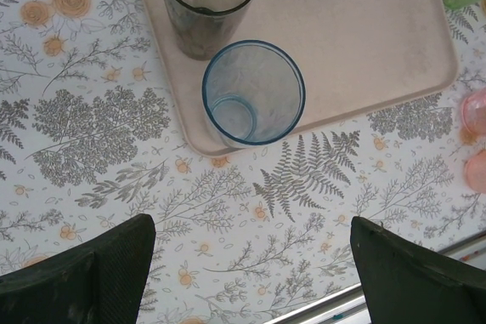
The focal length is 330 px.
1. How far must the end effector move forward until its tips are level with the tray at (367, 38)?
34.0 cm
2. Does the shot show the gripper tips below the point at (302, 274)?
No
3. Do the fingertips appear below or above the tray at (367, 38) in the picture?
Below
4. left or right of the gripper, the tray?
Right
